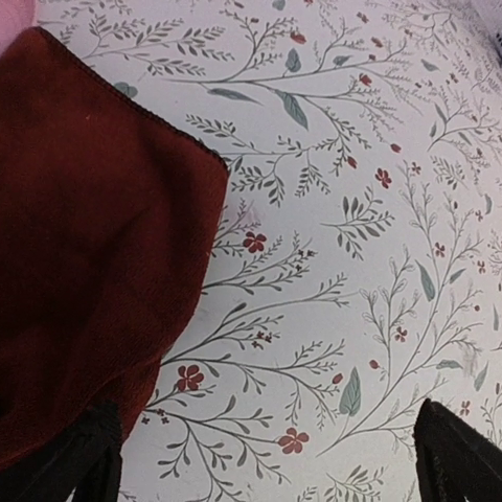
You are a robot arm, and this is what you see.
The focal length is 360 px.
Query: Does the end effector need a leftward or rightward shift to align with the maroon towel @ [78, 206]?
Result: left
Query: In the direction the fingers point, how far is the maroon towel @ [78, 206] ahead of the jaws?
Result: around 10.6 cm
